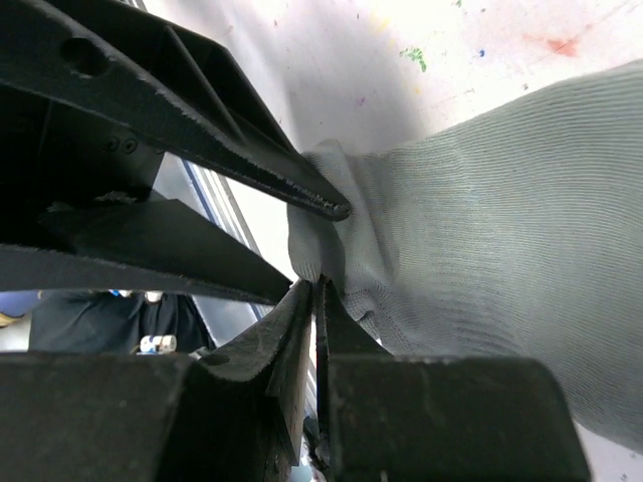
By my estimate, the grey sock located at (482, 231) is 10 cm from the camera.
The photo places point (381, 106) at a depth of 13 cm.
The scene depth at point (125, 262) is 12 cm.
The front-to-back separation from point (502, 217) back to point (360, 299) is 6 cm.
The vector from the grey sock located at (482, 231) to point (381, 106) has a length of 5 cm.
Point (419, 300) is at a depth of 13 cm.
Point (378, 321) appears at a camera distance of 16 cm.
